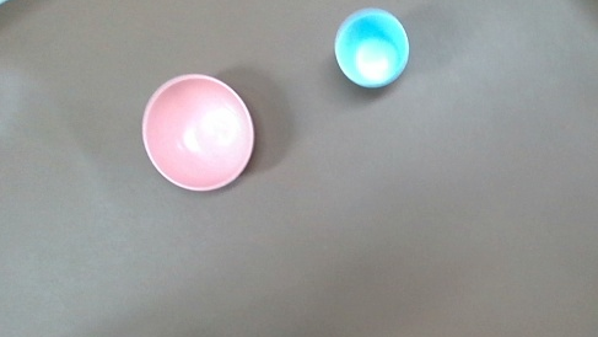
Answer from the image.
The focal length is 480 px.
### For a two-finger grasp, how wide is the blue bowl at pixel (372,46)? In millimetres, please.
approximately 83mm

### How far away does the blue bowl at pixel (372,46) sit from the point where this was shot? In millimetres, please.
approximately 565mm

